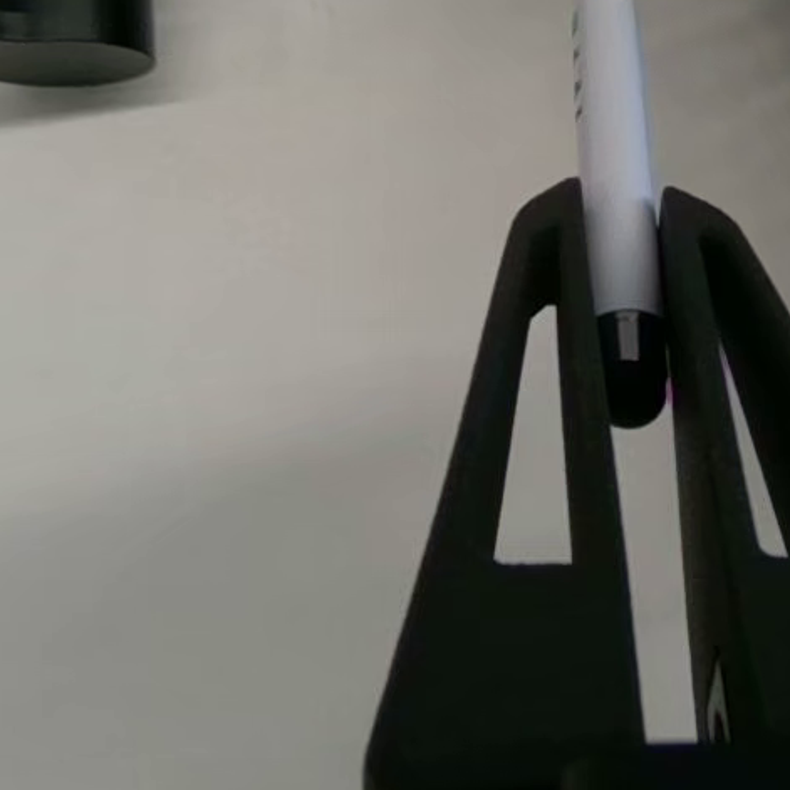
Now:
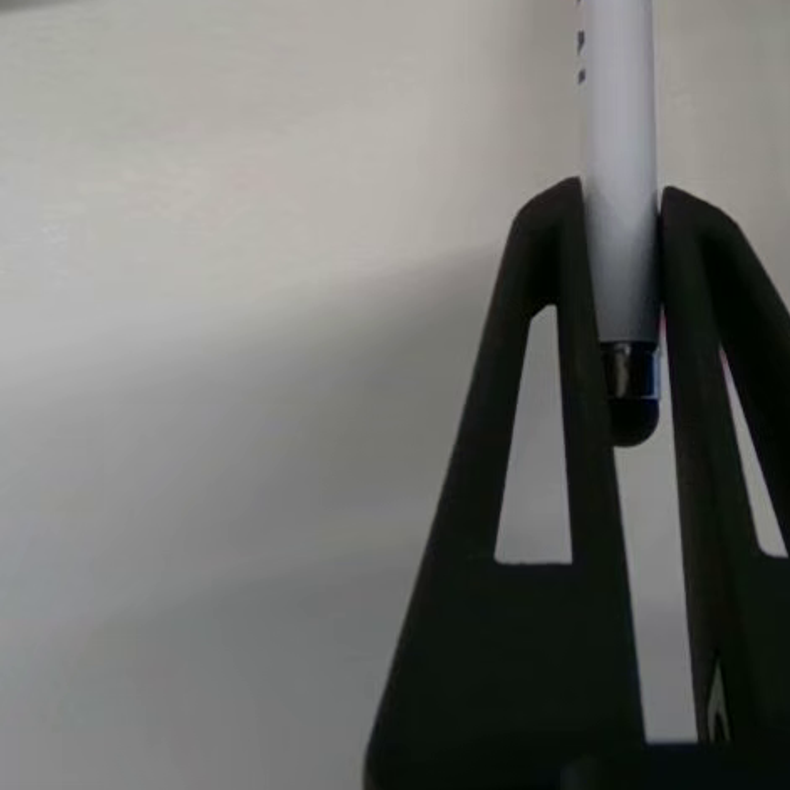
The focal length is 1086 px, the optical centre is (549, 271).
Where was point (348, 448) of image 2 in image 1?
[372, 400]
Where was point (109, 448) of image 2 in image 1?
[211, 401]
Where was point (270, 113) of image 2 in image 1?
[317, 173]
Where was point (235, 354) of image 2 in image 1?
[295, 336]
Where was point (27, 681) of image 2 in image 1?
[157, 561]
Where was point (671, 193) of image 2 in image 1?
on the gripper
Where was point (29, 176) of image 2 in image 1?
[156, 218]
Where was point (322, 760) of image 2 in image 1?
[357, 616]
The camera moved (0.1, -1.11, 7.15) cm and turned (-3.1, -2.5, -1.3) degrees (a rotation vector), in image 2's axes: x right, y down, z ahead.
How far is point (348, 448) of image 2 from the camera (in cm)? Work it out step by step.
Same point in image 1: (372, 400)
Lens distortion: small
Corrected for the turn = (372, 400) rotated by (3.1, 2.5, 1.3) degrees = (419, 337)
Parallax in y = 337 - 448 = -111 px
Pixels from centre = 337 - 271 = 66 px
Depth = (focal length * move down - pixels from centre * move ahead) / parallax = (1086 * (-1.11) - 66 * 7.15) / (-111) = (-1205.46 - 471.9) / (-111) = -1677.36 / (-111) = 15.1 cm
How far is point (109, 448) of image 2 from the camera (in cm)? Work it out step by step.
Same point in image 1: (211, 401)
Lens distortion: small
Corrected for the turn = (211, 401) rotated by (3.1, 2.5, 1.3) degrees = (262, 333)
Parallax in x = 262 - 109 = 153 px
Pixels from centre = 262 - 549 = -287 px
Depth = (focal length * move right - pixels from centre * move ahead) / parallax = (1086 * 0.1 - (-287) * 7.15) / 153 = (108.6 - (-2052.05)) / 153 = 2160.65 / 153 = 14.1 cm
